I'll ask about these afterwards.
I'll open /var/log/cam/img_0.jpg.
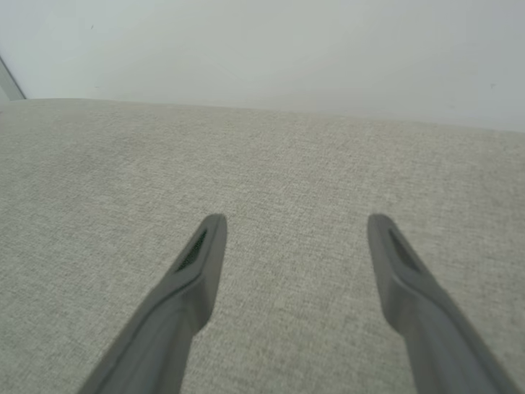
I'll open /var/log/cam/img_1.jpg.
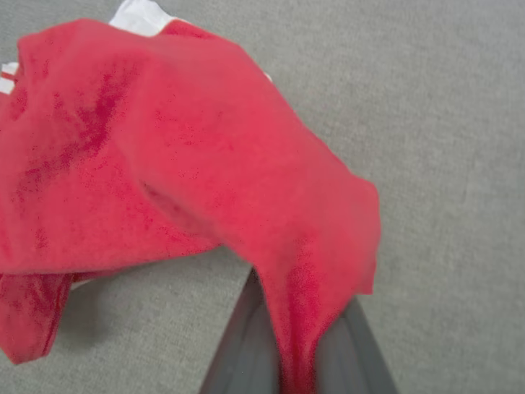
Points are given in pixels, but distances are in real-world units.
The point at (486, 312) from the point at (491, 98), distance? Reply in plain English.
The vector from the point at (486, 312) to the point at (491, 98) has a length of 14.5 cm.
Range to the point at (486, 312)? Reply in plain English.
The distance from the camera to the point at (486, 312) is 17.5 cm.
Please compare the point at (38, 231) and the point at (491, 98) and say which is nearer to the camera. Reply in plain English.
Of the point at (38, 231) and the point at (491, 98), the camera is closer to the point at (38, 231).
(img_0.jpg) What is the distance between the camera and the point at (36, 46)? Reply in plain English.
Relative to the camera, the point at (36, 46) sits at a depth of 73.5 cm.
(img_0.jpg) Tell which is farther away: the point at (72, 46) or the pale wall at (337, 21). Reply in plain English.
Of the point at (72, 46) and the pale wall at (337, 21), the one sitting further away is the point at (72, 46).
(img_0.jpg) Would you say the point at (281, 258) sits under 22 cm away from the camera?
Yes.
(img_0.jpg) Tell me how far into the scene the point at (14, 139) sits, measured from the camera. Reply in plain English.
The point at (14, 139) has a depth from the camera of 36.5 cm.
